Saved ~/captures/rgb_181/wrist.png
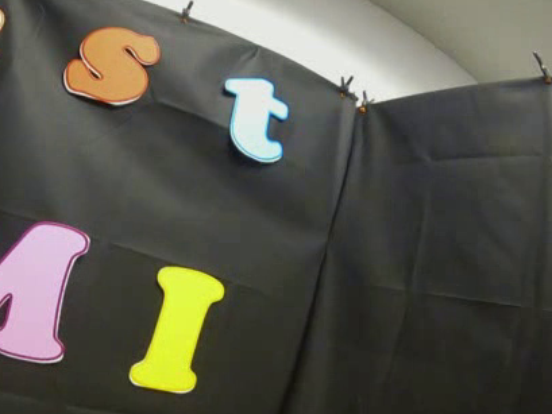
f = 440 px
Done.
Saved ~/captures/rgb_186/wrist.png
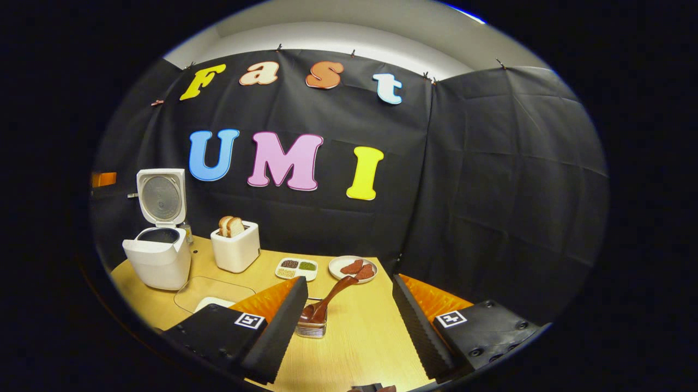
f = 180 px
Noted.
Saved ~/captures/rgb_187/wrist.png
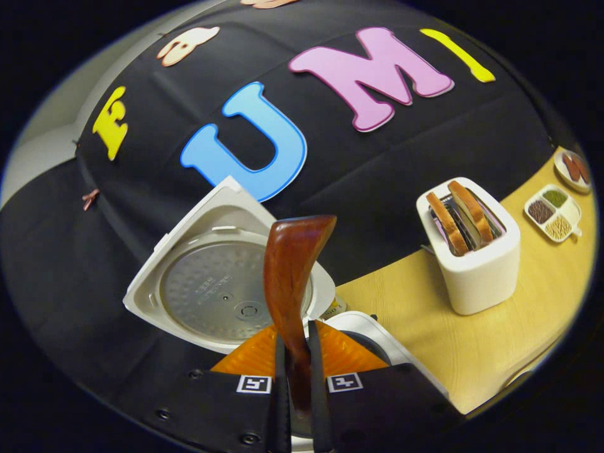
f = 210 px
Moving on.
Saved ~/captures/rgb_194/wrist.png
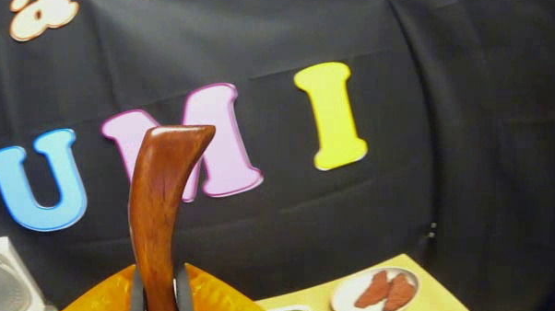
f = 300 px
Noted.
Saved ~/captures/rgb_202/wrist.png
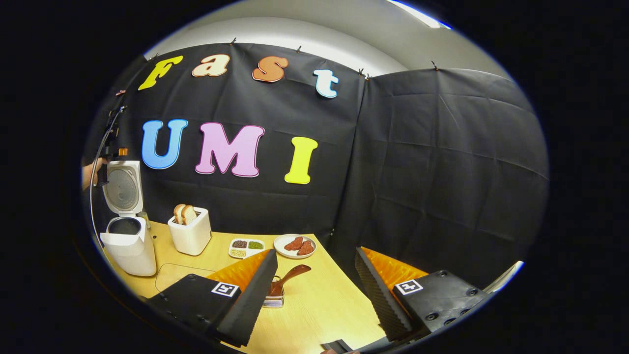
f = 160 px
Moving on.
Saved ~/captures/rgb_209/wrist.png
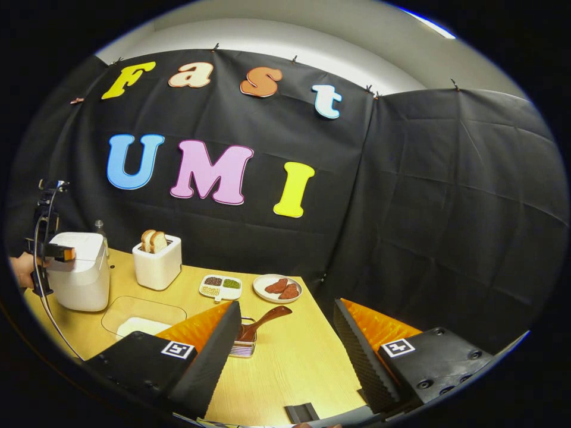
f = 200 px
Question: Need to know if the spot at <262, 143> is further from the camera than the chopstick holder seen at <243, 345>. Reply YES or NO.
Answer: YES.

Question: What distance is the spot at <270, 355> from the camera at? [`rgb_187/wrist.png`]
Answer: ~0.085 m.

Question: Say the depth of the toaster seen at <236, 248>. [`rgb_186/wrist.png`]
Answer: ~0.475 m.

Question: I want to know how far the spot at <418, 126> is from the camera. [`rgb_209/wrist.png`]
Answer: ~0.751 m.

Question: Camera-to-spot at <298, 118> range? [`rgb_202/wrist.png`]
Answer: ~0.857 m.

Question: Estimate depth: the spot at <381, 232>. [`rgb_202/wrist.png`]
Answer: ~0.817 m.

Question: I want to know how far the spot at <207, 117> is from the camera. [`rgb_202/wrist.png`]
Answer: ~0.621 m.

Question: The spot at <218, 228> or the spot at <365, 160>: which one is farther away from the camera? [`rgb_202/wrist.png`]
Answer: The spot at <365, 160>.

